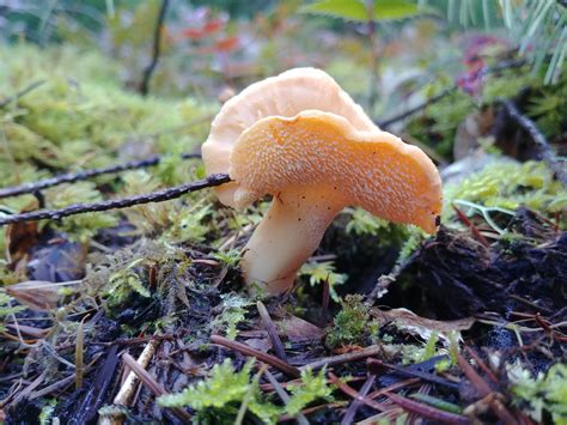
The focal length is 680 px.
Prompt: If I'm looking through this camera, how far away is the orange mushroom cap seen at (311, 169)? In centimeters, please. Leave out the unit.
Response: 16.6

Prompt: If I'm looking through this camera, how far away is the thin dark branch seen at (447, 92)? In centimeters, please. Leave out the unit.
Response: 28.5

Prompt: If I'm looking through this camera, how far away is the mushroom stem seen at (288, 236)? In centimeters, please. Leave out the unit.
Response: 18.1

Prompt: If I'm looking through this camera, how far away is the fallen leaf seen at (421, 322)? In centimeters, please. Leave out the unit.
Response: 17.2

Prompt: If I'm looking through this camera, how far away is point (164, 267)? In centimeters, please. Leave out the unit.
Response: 17.2

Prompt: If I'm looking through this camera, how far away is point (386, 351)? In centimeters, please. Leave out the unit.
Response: 15.3

